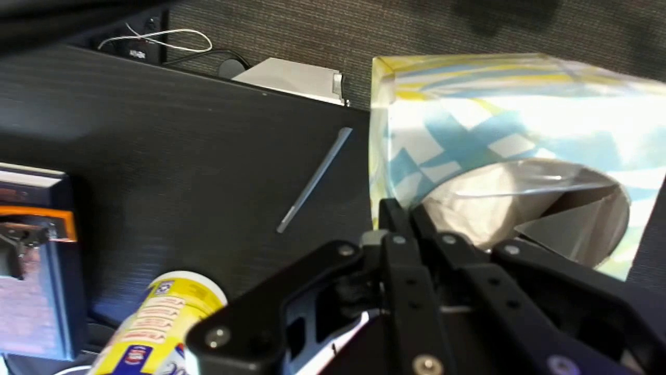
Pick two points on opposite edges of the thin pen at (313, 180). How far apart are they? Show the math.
Real size ≈ 15.1 cm
Edges: (280, 233), (348, 127)
Size in the image = √((348 - 280)² + (233 - 127)²) = 126 px
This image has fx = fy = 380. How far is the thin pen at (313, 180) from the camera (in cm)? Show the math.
Distance from the camera = focal length × real size / size in the image = 380 × 15.1 / 126 = 45.5 cm
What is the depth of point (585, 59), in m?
1.066
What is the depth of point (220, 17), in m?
1.030
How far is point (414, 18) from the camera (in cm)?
102.5
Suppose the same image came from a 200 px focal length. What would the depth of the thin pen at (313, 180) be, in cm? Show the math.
Distance from the camera = focal length × real size / size in the image = 200 × 15.1 / 126 = 24.0 cm
